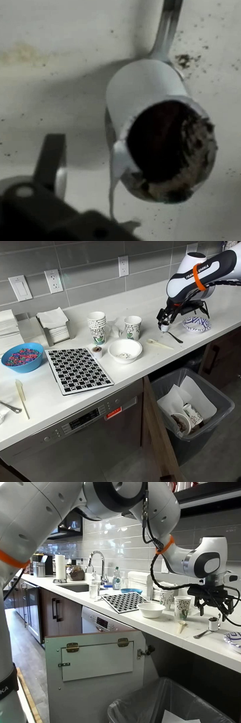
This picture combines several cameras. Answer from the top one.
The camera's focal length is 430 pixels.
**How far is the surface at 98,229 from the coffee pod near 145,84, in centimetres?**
9.7 centimetres

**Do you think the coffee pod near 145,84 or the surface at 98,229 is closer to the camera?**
the surface at 98,229

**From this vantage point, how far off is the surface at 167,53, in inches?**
7.8 inches

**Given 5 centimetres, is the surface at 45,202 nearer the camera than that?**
nope

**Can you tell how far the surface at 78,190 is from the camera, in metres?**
0.261 metres

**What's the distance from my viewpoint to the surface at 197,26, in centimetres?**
19.2 centimetres

